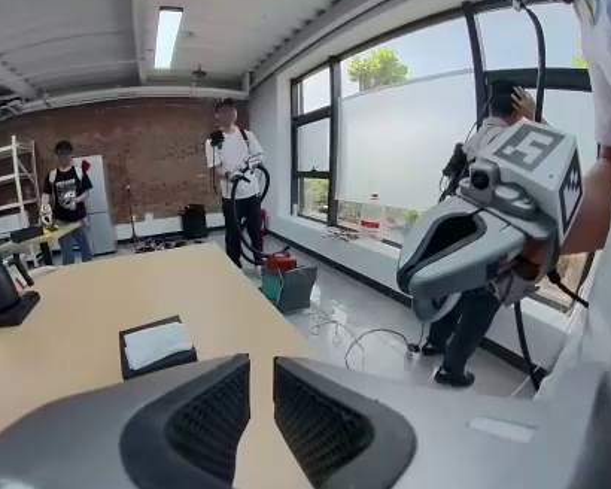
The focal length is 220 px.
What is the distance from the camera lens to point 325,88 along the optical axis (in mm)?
2751

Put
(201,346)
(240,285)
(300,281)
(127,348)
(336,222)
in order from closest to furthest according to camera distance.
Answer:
(127,348) < (201,346) < (240,285) < (300,281) < (336,222)

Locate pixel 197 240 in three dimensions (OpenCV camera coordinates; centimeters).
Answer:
(-176.4, -6.8, 340.4)

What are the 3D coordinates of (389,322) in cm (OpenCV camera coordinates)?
(67.8, 60.9, 172.5)

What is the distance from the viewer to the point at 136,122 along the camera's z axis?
2.748 meters

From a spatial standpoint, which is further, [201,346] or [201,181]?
[201,181]

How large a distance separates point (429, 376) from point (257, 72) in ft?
14.516

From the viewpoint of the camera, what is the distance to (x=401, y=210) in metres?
2.259

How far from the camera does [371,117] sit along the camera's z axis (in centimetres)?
229.1

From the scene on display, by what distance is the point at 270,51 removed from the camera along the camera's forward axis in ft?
8.698

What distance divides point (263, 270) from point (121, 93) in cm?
340.2

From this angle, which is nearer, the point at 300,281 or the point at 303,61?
the point at 300,281

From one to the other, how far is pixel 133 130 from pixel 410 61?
390.7 centimetres

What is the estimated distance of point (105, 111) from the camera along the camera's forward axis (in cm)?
236.7

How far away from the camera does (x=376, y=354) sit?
140.0 centimetres

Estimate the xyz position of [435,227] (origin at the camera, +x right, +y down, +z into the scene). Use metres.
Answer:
(0.116, -0.015, 0.192)

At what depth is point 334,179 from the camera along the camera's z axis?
2.851 metres

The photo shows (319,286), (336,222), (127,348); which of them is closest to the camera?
(127,348)

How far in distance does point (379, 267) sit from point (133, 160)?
12.794ft

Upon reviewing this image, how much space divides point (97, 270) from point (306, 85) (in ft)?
11.687

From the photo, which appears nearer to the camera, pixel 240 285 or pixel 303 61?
pixel 240 285

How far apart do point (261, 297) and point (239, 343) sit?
18.2 cm

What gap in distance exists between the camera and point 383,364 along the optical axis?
1.318 m
